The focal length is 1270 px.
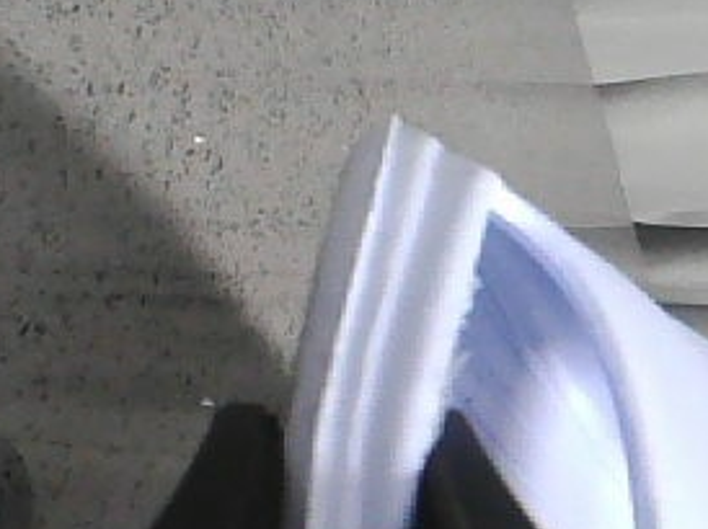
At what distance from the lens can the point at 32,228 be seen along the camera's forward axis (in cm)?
23.6

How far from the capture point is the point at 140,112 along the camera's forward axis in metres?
0.271

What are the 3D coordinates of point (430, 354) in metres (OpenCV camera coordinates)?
(0.006, 0.007, 0.101)

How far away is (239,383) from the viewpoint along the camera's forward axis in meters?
0.320

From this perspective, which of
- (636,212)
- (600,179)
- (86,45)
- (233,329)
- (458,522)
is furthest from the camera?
(636,212)

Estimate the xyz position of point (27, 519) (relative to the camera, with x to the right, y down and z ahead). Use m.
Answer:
(-0.060, 0.046, 0.238)

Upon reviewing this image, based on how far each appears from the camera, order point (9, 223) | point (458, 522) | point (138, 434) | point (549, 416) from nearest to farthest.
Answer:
point (458, 522), point (549, 416), point (9, 223), point (138, 434)

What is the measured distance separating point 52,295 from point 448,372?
0.154m

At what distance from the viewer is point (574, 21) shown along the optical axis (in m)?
0.714

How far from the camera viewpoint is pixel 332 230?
0.110m

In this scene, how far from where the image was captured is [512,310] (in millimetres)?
162

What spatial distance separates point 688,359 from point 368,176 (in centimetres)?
6.8

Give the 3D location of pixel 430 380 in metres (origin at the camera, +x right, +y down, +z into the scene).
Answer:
(0.006, 0.009, 0.101)

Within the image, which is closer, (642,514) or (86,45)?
(642,514)

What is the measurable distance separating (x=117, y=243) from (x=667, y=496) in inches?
5.88

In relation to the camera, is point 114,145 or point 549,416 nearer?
point 549,416

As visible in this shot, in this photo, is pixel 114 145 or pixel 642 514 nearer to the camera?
pixel 642 514

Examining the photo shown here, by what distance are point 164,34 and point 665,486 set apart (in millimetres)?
173

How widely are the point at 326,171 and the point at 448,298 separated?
0.885 ft

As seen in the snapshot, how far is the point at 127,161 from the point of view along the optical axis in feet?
0.876

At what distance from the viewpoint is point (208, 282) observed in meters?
0.302

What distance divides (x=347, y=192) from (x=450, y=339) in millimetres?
17

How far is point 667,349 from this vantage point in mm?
159
